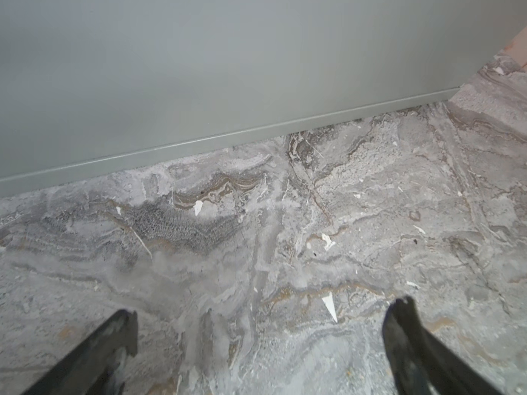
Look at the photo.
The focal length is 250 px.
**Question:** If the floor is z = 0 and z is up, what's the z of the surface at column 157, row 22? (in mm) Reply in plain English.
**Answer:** The surface at column 157, row 22 is 122 millimeters above the floor.

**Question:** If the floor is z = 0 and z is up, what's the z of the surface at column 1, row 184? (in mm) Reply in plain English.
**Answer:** Measured up from the floor, the surface at column 1, row 184 is at 16 millimeters.

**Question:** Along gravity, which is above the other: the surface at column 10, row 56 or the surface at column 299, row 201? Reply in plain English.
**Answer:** Of the surface at column 10, row 56 and the surface at column 299, row 201, the surface at column 10, row 56 is higher.

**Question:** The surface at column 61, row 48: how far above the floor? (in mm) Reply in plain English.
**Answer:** Measured up from the floor, the surface at column 61, row 48 is at 112 millimeters.

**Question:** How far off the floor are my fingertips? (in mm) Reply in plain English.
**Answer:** To bring its tips level with the floor, the hand must descend 104 millimeters.

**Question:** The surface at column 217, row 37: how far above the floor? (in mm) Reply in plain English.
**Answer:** Relative to the floor, the height of the surface at column 217, row 37 is 112 millimeters.

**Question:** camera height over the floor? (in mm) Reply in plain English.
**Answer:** The lens's height over the floor is 209 millimeters.

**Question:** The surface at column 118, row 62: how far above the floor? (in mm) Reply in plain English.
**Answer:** The surface at column 118, row 62 is 101 millimeters above the floor.

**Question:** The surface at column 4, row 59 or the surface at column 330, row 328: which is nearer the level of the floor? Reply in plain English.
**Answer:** The one that's lower is the surface at column 330, row 328.

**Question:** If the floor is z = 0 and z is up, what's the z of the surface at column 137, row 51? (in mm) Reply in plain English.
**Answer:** Relative to the floor, the height of the surface at column 137, row 51 is 107 millimeters.

